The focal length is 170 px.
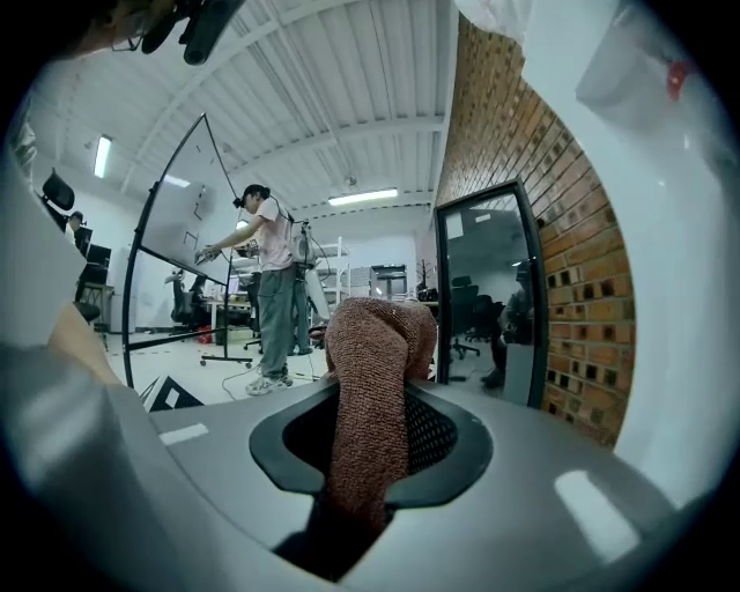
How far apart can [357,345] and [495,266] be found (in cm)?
63.2

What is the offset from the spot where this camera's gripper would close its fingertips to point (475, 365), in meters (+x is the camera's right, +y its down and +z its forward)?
(0.381, 0.220, 0.439)

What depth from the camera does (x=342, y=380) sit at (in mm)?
83

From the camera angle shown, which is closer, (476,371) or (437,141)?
(476,371)

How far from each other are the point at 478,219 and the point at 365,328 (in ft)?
2.315

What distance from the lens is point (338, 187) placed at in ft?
9.876

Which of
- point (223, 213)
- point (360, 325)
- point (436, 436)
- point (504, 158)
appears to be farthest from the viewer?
point (223, 213)

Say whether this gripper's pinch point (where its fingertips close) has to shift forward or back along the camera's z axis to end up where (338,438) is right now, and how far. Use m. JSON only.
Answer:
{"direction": "back", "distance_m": 0.033}

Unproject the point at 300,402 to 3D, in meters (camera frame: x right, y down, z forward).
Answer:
(-0.031, 0.049, 0.064)

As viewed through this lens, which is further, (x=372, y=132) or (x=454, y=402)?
(x=372, y=132)

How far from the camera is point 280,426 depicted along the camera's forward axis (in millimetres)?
50

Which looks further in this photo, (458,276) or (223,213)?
(223,213)

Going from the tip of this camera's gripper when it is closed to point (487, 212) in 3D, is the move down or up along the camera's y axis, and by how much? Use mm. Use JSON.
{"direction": "up", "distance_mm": 349}

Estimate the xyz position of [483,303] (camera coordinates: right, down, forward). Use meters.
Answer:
(0.396, 0.047, 0.554)

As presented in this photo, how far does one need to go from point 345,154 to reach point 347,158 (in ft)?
0.348

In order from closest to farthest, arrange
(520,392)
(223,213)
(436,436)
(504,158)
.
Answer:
(436,436) → (520,392) → (504,158) → (223,213)

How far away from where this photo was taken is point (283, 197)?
3146 millimetres

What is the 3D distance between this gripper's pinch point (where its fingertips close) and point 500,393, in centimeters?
65.1

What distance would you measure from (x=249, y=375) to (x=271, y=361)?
489 millimetres

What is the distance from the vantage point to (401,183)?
9.670 feet

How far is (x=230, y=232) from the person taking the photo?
4.887ft

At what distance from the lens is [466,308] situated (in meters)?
0.598

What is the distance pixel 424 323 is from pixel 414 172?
3352mm

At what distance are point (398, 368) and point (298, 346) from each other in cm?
253.2

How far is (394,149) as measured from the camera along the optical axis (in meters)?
2.172

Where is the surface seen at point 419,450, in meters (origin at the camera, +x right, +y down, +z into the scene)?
(0.024, 0.082, 0.069)

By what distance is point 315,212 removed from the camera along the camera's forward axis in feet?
12.005
